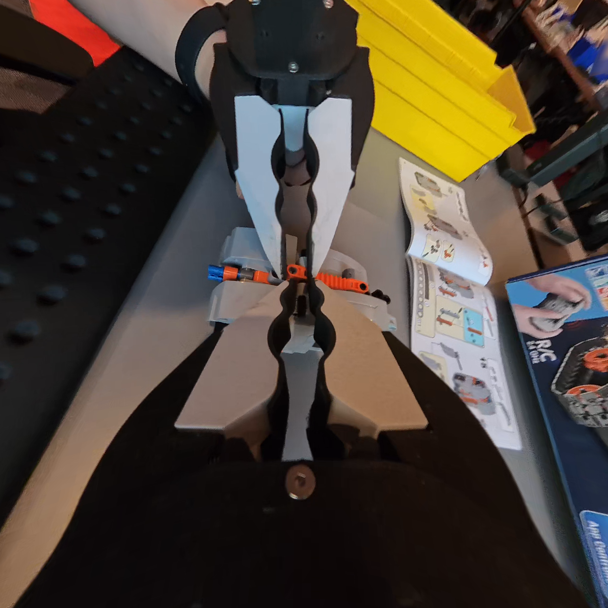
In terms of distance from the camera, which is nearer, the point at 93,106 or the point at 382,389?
the point at 382,389

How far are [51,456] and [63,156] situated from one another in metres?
0.182

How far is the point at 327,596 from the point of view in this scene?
38mm

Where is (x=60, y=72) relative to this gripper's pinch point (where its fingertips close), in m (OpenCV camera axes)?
(-0.310, -0.282, 0.172)

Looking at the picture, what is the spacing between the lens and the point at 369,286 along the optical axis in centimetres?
25.7

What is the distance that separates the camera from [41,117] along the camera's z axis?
174 mm

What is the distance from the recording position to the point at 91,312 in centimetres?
14.6

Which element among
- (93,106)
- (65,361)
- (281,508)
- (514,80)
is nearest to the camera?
(281,508)

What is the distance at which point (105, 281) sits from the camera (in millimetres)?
154

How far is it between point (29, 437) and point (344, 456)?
0.173 meters

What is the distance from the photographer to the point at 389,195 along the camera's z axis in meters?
0.332

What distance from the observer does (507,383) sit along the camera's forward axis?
0.277 metres

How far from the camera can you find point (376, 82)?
0.331 meters

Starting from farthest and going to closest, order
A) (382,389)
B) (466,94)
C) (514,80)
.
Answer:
(514,80) → (466,94) → (382,389)

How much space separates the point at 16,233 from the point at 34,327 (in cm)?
5.8

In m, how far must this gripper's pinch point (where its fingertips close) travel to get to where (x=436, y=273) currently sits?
0.207

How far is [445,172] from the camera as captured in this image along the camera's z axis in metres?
0.410

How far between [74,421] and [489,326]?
1.224ft

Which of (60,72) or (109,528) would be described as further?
(60,72)

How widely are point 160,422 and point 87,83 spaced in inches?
10.80

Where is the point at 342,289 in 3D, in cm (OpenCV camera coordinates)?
(2.3, -0.9, 15.6)

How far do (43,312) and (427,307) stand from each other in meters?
0.297

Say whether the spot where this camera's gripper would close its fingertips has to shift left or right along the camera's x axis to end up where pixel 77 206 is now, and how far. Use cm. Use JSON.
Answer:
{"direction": "left", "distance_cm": 14.1}

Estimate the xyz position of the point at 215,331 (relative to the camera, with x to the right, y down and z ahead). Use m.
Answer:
(-0.053, 0.016, 0.153)

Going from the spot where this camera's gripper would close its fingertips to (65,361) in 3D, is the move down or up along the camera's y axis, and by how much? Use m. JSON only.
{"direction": "down", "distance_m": 0.043}

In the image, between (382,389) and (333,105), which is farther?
(333,105)

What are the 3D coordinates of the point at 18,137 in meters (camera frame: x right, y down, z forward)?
(-0.182, -0.106, 0.162)
